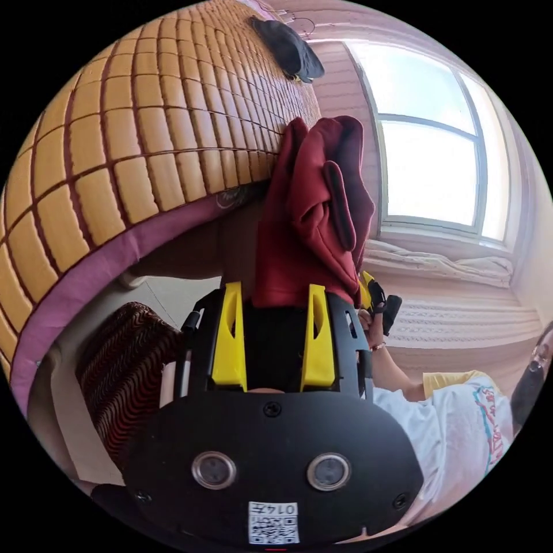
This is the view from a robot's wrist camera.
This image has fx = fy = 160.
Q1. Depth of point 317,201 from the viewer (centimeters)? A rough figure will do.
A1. ~11 cm

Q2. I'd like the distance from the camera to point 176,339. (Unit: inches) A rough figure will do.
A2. ~10 in

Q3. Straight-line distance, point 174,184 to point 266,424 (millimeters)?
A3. ~132 mm

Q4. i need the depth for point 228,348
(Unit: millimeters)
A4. ~72 mm

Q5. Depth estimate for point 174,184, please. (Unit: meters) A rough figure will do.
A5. ~0.08 m

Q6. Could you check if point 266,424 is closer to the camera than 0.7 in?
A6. no

